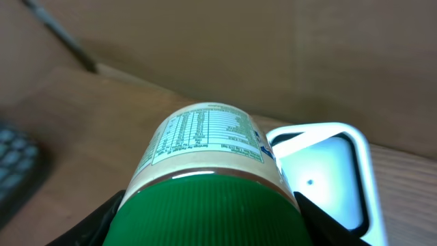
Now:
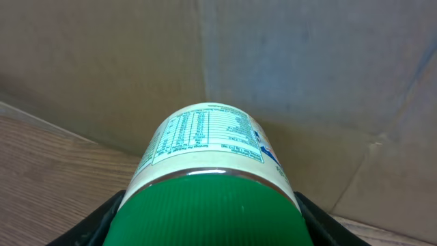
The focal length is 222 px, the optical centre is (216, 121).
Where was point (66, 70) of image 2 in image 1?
[161, 34]
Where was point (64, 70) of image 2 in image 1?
[159, 35]
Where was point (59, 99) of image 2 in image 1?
[154, 61]
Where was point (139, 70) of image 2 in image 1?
[227, 27]
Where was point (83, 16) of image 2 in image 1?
out of view
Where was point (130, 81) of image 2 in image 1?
[217, 39]
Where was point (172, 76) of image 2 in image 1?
[259, 30]
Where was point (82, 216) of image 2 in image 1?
hidden
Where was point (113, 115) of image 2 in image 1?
[201, 71]
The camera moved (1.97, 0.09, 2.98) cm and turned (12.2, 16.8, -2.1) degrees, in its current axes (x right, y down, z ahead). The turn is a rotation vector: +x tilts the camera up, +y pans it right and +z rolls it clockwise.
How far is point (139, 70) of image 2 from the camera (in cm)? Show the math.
Match in image 1: (227, 27)
Lens distortion: small
Corrected for the turn = (227, 27) rotated by (-12.2, -16.8, 2.1) degrees = (165, 77)
Parallax in x = 165 − 139 = 26 px
Pixels from centre = 165 − 216 = -51 px
Depth = (focal length × move right − pixels from centre × move ahead) / parallax = (222 × 1.97 − (-51) × 2.98) / 26 = (437.34 − (-151.98)) / 26 = 589.32 / 26 = 22.7 cm
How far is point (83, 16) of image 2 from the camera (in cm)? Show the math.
Match in image 1: out of view, so can't triangulate
Estimated depth ≈ 21.1 cm
